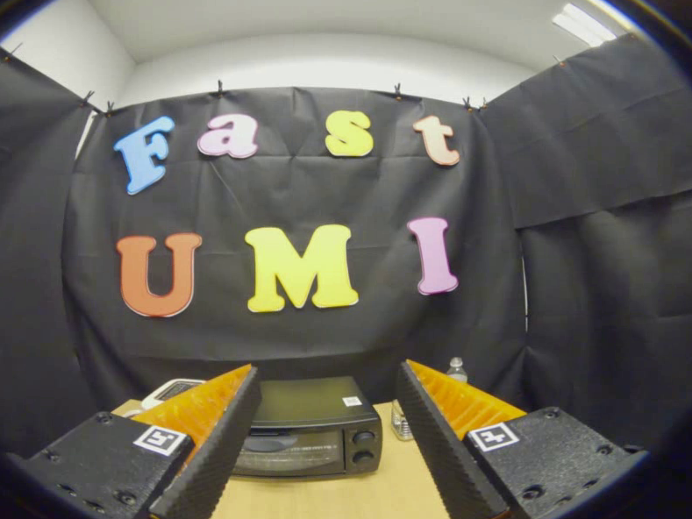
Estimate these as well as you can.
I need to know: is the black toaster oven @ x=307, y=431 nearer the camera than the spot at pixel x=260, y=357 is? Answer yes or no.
yes

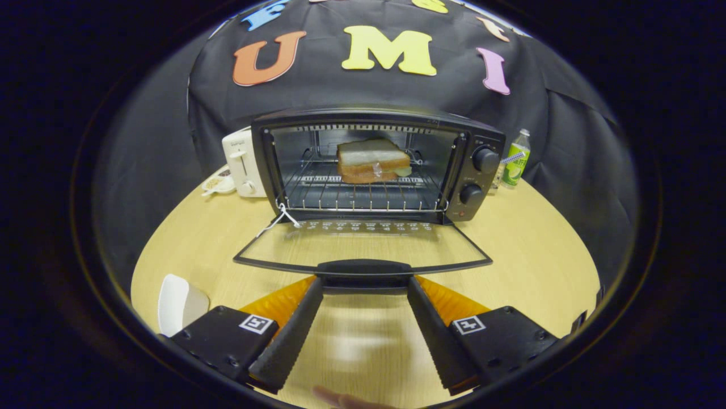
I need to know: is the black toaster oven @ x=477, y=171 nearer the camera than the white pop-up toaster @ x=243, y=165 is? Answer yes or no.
yes

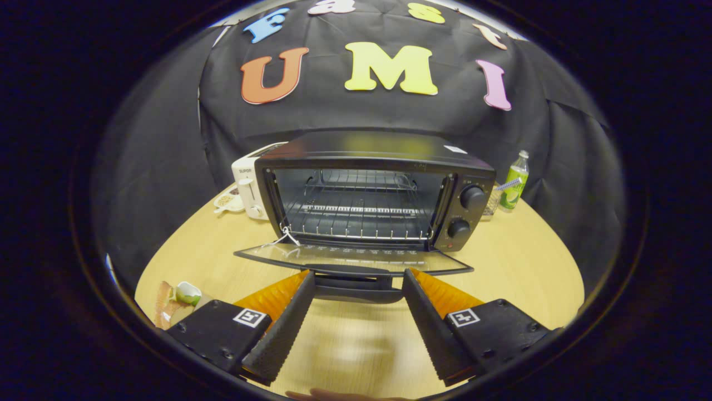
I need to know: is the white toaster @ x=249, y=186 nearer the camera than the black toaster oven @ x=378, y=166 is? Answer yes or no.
no

